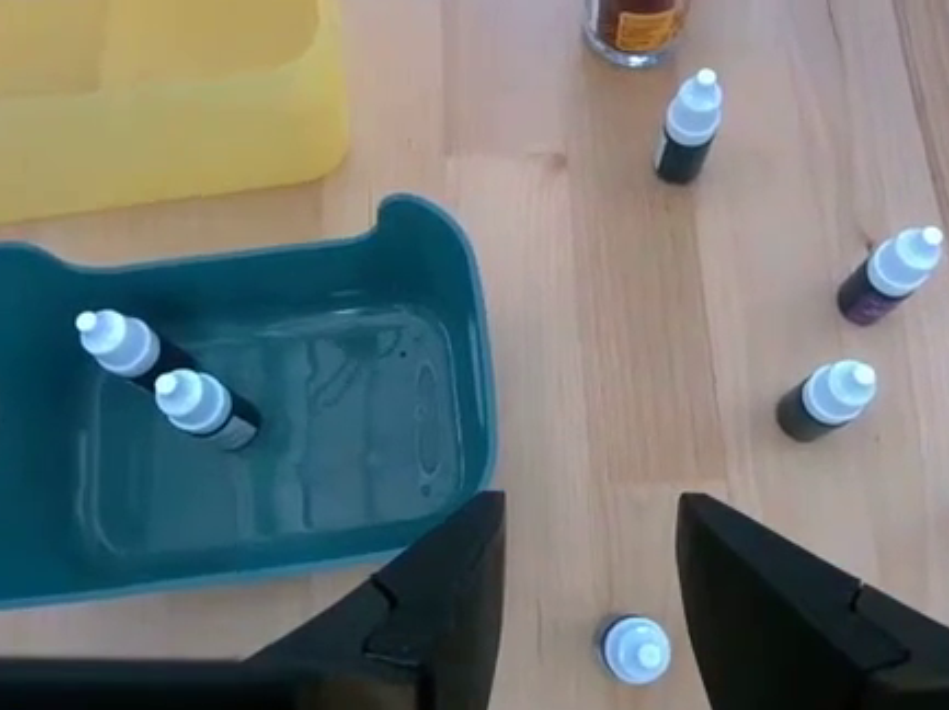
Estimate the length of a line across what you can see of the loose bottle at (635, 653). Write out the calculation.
True size ≈ 1.8 cm
Edges: (635, 616), (635, 684)
Size in the image = 684 - 616 = 68 px
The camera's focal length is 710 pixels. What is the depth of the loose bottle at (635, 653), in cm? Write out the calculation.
Depth = focal length * true size / size in the image = 710 * 1.8 / 68 = 18.8 cm
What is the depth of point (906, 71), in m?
0.288
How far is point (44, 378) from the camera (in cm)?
23.0
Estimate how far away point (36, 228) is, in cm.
26.9
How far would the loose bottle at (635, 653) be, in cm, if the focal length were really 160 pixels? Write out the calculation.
Depth = focal length * true size / size in the image = 160 * 1.8 / 68 = 4.2 cm
